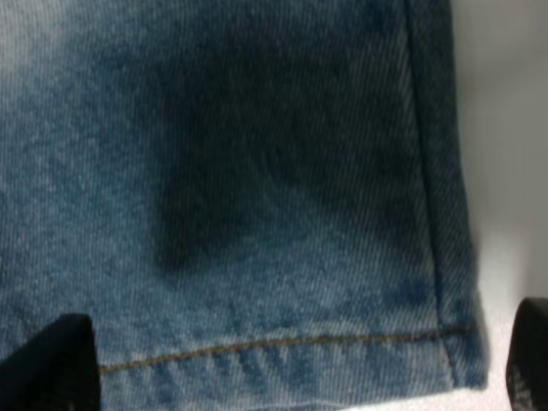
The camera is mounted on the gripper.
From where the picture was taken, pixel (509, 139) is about 122mm away.
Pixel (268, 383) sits 135mm from the camera.
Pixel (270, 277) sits 131mm from the camera.
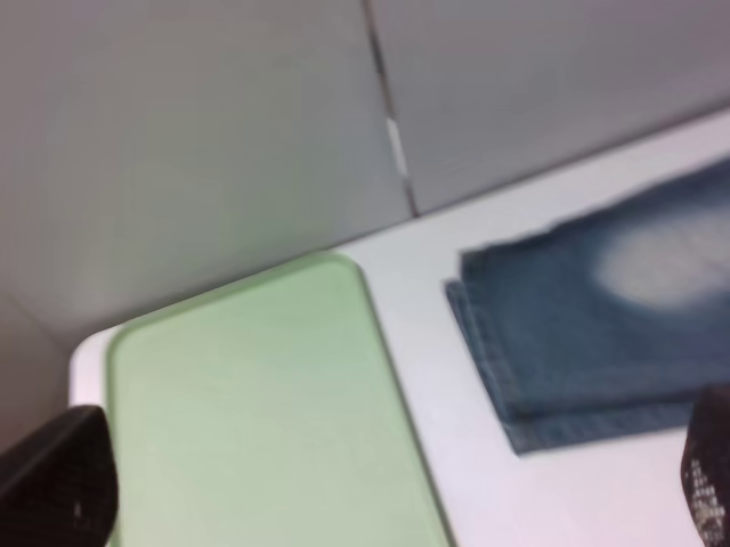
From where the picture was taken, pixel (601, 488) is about 480mm away.
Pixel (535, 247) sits 619mm from the camera.
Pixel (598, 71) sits 576mm from the camera.
